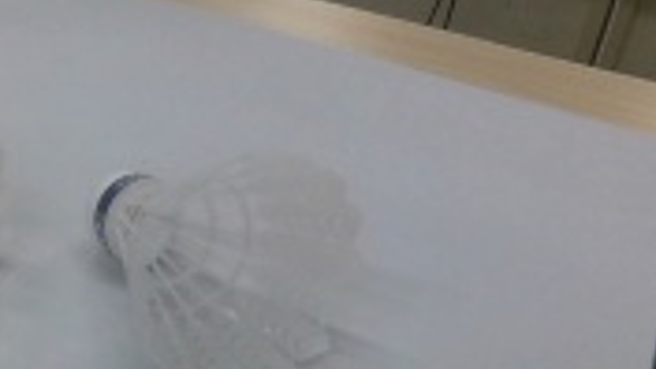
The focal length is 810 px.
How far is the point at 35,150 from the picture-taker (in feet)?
0.923

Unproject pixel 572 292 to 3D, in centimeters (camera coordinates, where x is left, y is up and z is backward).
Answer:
(-7.0, -3.2, -24.9)

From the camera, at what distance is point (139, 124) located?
0.305 meters

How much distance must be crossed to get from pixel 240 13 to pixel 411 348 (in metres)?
0.288

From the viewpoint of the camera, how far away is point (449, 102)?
1.136 ft

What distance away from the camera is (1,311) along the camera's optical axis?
21.1 centimetres

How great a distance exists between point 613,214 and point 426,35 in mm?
204

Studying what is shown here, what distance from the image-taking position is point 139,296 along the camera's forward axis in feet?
0.716

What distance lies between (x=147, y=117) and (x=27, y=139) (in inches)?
1.85

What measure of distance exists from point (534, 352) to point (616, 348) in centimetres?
2.3

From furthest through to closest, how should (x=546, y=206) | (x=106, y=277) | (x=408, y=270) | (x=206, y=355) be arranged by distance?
(x=546, y=206), (x=408, y=270), (x=106, y=277), (x=206, y=355)

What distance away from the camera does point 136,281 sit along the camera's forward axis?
0.219m

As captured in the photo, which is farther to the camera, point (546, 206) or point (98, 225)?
point (546, 206)

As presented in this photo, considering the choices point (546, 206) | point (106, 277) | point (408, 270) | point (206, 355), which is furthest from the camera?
point (546, 206)

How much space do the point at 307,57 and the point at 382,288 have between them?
15.7cm

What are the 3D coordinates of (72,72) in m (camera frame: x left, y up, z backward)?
(0.108, 0.048, -0.336)

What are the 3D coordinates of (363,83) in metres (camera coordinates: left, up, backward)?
(-0.013, 0.042, -0.354)

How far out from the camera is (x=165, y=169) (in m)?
0.282

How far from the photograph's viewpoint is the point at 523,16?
152.2 centimetres

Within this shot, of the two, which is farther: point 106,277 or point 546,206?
point 546,206

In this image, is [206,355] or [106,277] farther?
[106,277]

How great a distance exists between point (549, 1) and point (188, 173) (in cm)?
131.4

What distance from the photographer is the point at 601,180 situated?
12.09 inches
